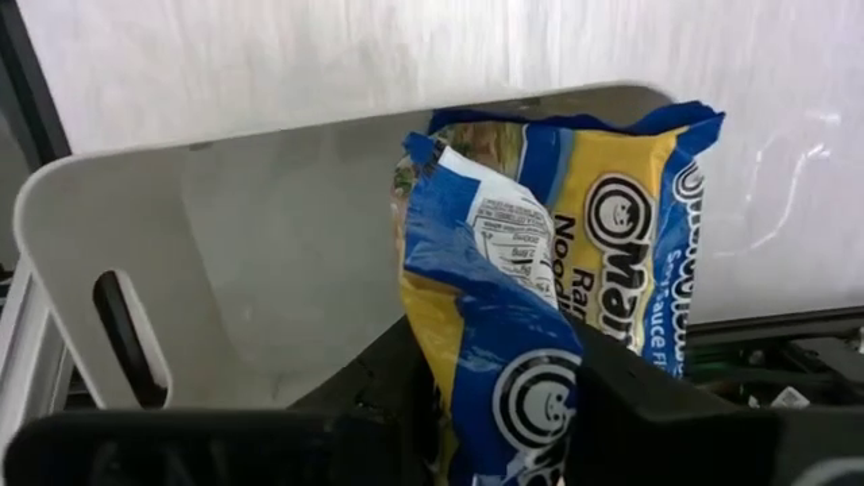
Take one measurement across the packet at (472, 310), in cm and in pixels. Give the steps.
Real size ≈ 2.6 cm
Edge pixels: (410, 322), (554, 295)
Size in the image = √((554 − 410)² + (322 − 295)²) = 147 px
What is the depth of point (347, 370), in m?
0.07
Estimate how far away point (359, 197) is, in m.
0.21
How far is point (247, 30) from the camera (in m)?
0.18
